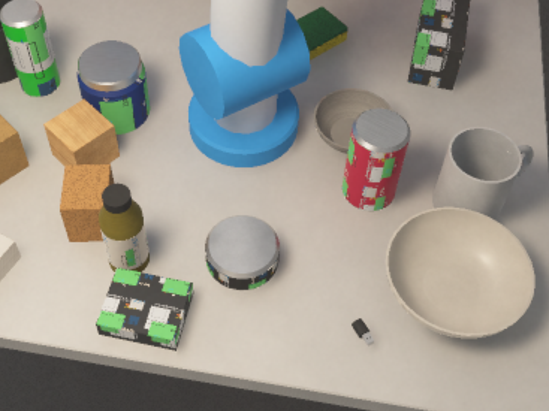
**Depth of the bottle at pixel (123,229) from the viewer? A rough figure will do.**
85 centimeters

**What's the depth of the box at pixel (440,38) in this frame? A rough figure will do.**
107 centimeters

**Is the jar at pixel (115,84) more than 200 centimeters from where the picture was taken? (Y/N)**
N

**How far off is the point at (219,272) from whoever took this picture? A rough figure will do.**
90 centimeters

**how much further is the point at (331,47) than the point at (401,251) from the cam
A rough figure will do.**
21 centimeters

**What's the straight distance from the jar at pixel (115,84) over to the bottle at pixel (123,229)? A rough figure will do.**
21 centimeters

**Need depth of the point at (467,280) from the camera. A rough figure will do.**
94 centimeters

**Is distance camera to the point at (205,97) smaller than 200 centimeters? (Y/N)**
Y

